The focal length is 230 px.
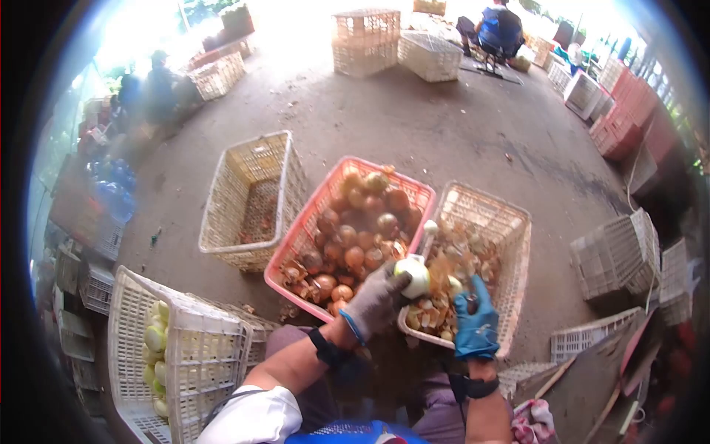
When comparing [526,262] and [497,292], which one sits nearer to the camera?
[526,262]

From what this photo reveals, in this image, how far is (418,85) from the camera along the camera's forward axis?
143.6 cm

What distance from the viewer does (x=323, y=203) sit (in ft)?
2.487

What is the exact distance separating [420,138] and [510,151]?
59.5cm

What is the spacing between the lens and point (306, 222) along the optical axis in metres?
0.702

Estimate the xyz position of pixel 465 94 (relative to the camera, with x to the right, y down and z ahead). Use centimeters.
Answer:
(69.7, -103.8, 143.6)

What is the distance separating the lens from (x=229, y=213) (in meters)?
0.849

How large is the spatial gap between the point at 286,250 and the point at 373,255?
27.5cm

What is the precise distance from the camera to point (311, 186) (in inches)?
41.94

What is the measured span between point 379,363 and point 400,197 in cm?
60.9

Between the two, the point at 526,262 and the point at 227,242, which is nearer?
the point at 526,262

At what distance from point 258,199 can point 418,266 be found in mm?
918

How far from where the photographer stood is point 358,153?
1.132 metres

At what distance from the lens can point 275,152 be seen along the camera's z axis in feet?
2.965

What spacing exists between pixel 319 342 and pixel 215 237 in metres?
0.668

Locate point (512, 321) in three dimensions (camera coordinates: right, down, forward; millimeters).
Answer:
(416, 279, 556)

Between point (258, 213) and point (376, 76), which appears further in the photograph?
point (376, 76)

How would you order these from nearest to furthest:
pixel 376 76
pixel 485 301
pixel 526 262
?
pixel 485 301 < pixel 526 262 < pixel 376 76

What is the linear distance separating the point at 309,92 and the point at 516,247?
161.4 cm

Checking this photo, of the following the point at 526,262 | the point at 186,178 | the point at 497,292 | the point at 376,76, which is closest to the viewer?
the point at 526,262

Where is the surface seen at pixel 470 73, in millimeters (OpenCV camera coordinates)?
(892, -1447, 1611)

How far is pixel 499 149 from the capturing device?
3.881 feet

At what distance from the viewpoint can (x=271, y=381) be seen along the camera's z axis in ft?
0.894
